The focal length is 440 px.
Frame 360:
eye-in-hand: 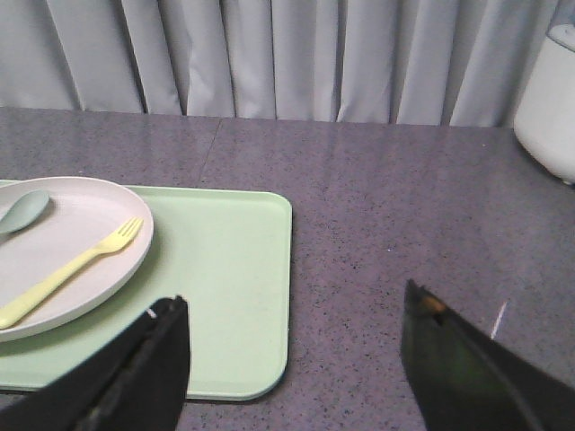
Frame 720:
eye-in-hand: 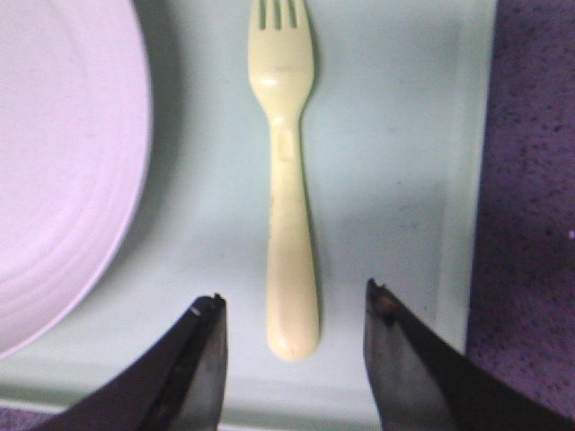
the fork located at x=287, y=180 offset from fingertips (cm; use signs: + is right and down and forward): -0.2, -1.6, 7.8
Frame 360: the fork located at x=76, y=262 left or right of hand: left
